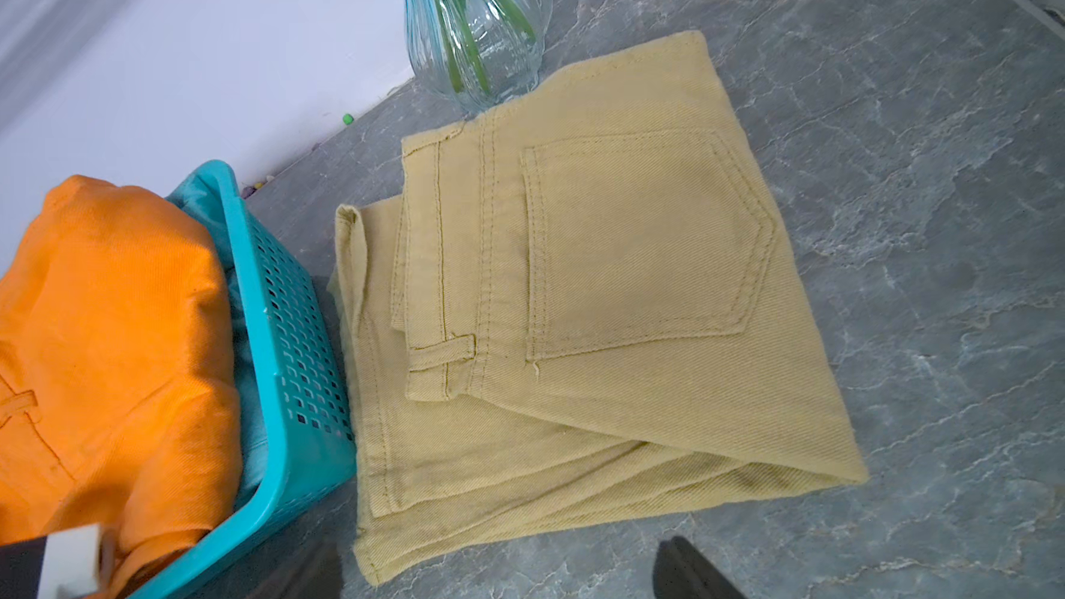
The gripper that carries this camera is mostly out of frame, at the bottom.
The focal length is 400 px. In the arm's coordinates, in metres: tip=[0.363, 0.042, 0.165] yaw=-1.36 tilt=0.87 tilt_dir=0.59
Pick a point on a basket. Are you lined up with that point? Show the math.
Basket: pixel (299, 380)
Where the gripper would land if lowered straight down: (595, 524)
Error right in the image ≈ -0.153 m
Error up in the image ≈ 0.072 m
Image right, in the arm's axes = (cos(yaw), sin(yaw)) = (cos(-1.36), sin(-1.36)) = (0.209, -0.978)
Image up, in the arm's axes = (-sin(yaw), cos(yaw)) = (0.978, 0.209)
Move = error right · image right + error up · image up = -0.153 · (0.209, -0.978) + 0.072 · (0.978, 0.209) = (0.038, 0.165) m
Goal = tip + move = (0.363, 0.042) + (0.038, 0.165) = (0.401, 0.207) m
Length of the move = √(0.038² + 0.165²) = 0.169 m
Lined up (within 0.02 m)? 0.169 ≥ 0.02, so no
